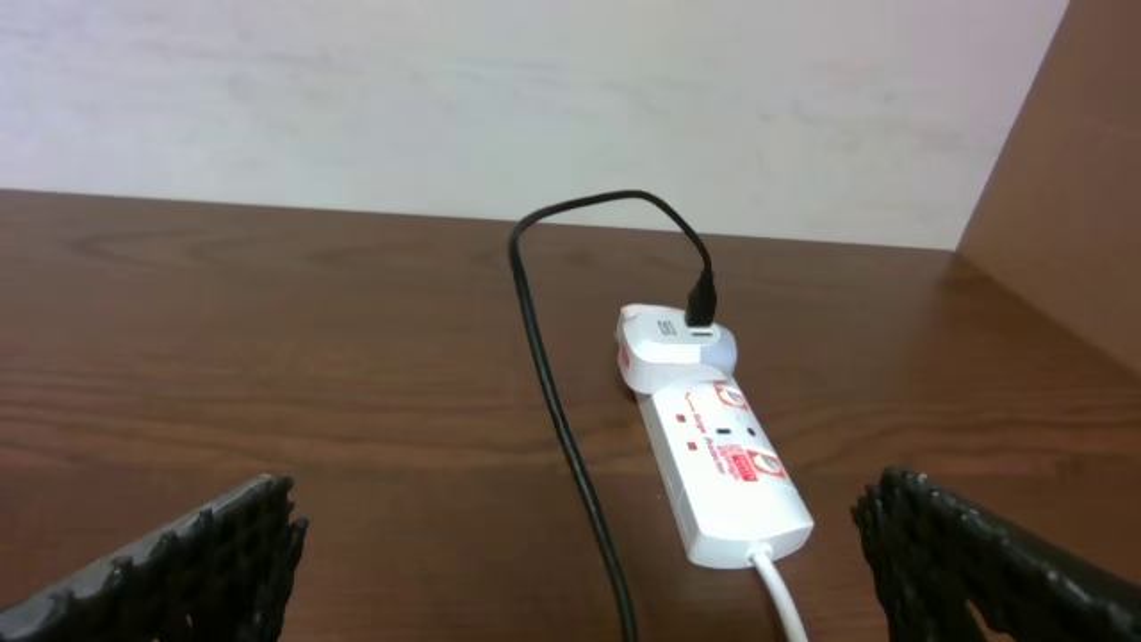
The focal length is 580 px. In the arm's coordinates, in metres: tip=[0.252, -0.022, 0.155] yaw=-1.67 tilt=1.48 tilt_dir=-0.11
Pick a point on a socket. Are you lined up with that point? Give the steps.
Socket: pixel (722, 468)
Going straight down, the gripper lands: below the image
Gap right in the image ≈ 0.093 m
Gap up in the image ≈ 0.162 m
Image right, in the arm's axes = (cos(yaw), sin(yaw)) = (cos(-1.67), sin(-1.67)) = (-0.099, -0.995)
Image up, in the arm's axes = (-sin(yaw), cos(yaw)) = (0.995, -0.099)
Move = gap right × image right + gap up × image up = 0.093 × (-0.099, -0.995) + 0.162 × (0.995, -0.099) = (0.152, -0.109) m
New position = tip + move = (0.252, -0.022) + (0.152, -0.109) = (0.404, -0.131) m
Distance to move = √(0.152² + (-0.109)²) = 0.187 m
Lined up (within 0.02 m)? 0.187 ≥ 0.02, so no
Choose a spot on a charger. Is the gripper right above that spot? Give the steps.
Charger: pixel (571, 444)
Going straight down, the gripper lands: below the image
Gap right in the image ≈ 0.015 m
Gap up in the image ≈ 0.199 m
Image right, in the arm's axes = (cos(yaw), sin(yaw)) = (cos(-1.67), sin(-1.67)) = (-0.099, -0.995)
Image up, in the arm's axes = (-sin(yaw), cos(yaw)) = (0.995, -0.099)
Move = gap right × image right + gap up × image up = 0.015 × (-0.099, -0.995) + 0.199 × (0.995, -0.099) = (0.197, -0.035) m
New position = tip + move = (0.252, -0.022) + (0.197, -0.035) = (0.449, -0.057) m
Distance to move = √(0.197² + (-0.035)²) = 0.200 m
Lined up (within 0.02 m)? 0.200 ≥ 0.02, so no
